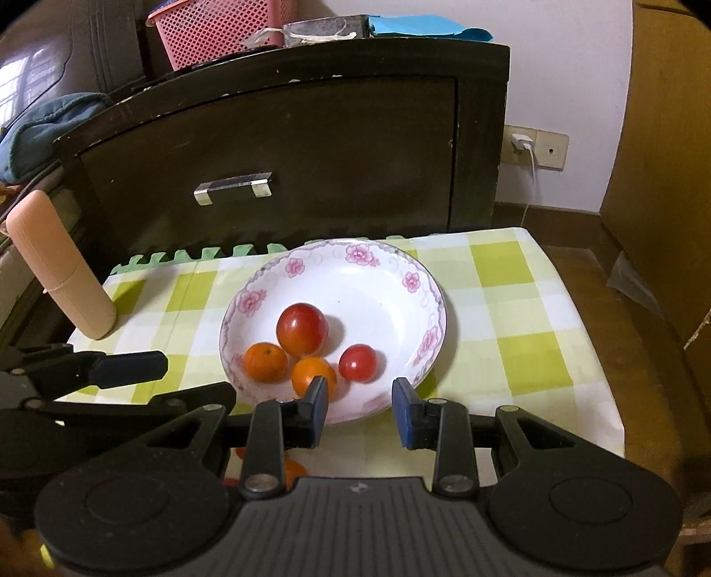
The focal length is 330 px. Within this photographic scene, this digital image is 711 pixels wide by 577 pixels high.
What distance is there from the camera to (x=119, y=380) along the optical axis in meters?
0.149

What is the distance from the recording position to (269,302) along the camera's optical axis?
0.303 metres

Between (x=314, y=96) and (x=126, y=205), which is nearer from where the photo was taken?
(x=314, y=96)

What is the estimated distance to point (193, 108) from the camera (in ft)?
0.847

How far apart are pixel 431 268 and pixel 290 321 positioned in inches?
6.01

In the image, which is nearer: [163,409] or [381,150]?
[163,409]

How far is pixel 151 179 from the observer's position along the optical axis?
1.050 feet

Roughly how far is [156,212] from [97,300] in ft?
0.448

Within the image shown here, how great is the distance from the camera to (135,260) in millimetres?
402

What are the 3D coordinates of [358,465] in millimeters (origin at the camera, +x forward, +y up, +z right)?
(213, -109, 0)

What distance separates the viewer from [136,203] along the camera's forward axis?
0.344 m

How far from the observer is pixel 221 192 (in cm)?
31.6

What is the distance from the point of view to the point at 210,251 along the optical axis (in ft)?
1.266

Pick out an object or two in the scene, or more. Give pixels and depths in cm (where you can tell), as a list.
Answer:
- tan cylinder (62, 271)
- large tomato (302, 329): 24.5 cm
- small tomato (358, 363): 23.7 cm
- flowered bowl (391, 284): 29.9 cm
- desk (525, 311): 27.5 cm

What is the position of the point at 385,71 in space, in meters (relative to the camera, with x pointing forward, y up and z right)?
(0.231, 0.203, 0.023)

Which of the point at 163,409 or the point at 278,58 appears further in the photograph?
the point at 278,58

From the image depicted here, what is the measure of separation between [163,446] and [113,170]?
0.408 meters

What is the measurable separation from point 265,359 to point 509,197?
0.724 metres
